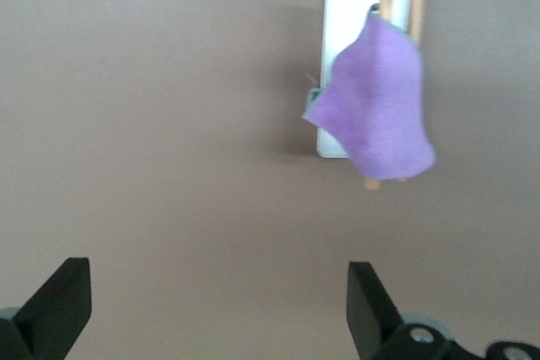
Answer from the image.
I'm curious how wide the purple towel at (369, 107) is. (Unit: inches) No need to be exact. 5 inches
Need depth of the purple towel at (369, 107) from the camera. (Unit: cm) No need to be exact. 45 centimeters
